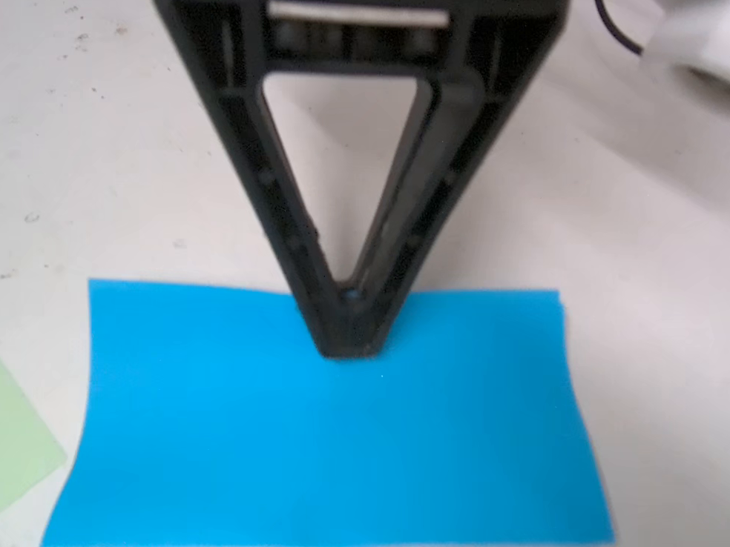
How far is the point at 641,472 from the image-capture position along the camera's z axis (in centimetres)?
11.1

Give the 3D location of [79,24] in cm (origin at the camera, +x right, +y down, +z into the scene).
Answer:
(-11.0, -8.8, 20.0)

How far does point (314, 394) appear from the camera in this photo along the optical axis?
117mm

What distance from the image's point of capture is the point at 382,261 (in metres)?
0.11

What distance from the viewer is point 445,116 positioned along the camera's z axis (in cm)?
9.1

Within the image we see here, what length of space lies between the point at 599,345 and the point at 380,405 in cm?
6.0

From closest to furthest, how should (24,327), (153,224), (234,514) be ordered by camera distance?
1. (234,514)
2. (24,327)
3. (153,224)

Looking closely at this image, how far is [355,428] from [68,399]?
0.07 m

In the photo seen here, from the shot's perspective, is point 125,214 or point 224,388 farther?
point 125,214

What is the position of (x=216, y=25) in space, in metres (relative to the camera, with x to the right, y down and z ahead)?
(-0.021, -0.031, 0.072)

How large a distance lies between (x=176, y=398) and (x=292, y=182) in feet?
0.19

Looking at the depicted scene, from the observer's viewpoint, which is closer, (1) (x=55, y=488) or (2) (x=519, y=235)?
(1) (x=55, y=488)

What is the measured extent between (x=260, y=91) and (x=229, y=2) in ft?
0.04

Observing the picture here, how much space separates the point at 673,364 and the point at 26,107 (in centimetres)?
21.1

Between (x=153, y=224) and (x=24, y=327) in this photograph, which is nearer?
(x=24, y=327)

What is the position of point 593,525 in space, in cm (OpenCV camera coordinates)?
(4.9, 5.1, 10.4)

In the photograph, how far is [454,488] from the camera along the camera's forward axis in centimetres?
10.7

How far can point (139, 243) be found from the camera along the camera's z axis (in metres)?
0.14

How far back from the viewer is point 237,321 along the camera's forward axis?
12.8cm

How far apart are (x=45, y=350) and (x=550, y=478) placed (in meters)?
0.12

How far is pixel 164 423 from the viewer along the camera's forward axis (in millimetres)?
111

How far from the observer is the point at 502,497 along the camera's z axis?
0.11m

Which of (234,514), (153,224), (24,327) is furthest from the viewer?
(153,224)
